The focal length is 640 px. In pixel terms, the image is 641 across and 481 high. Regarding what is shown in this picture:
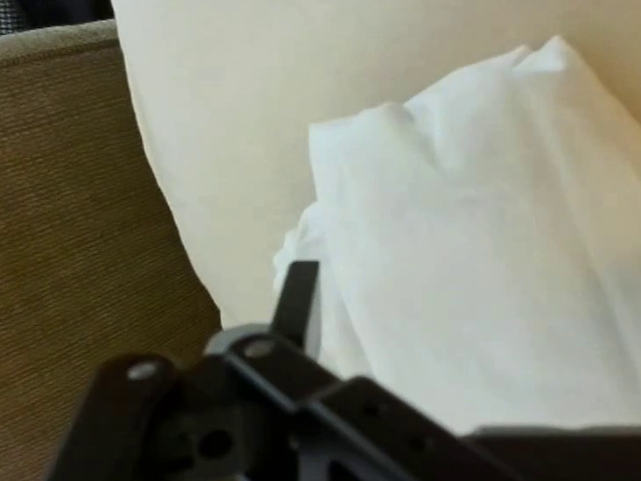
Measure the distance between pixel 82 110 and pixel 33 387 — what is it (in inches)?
8.33

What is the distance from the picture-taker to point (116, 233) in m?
0.516

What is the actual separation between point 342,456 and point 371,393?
11mm

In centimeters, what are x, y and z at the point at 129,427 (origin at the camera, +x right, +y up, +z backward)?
(-2.7, -2.7, -9.6)

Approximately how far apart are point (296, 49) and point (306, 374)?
0.186m

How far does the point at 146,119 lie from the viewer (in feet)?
1.225

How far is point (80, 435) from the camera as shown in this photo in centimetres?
9.6

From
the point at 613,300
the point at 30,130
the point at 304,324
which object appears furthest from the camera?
the point at 30,130

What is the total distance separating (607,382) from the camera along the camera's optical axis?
16.5 centimetres

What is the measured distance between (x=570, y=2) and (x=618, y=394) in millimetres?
113

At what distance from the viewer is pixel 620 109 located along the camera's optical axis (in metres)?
0.170

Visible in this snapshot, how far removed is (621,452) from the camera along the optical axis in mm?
90

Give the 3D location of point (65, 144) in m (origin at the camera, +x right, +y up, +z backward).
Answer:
(-0.188, 0.072, -0.490)

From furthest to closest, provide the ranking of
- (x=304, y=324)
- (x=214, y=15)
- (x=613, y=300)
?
(x=214, y=15) → (x=613, y=300) → (x=304, y=324)

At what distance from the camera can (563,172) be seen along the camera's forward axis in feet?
0.540

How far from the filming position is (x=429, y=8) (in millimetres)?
214

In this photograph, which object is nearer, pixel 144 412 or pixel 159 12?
pixel 144 412

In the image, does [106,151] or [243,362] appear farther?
[106,151]

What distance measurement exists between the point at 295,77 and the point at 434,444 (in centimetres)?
20.9

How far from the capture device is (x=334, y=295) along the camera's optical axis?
22.6cm

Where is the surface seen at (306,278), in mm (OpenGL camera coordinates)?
(-3, -8, -146)

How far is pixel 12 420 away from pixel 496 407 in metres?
0.430
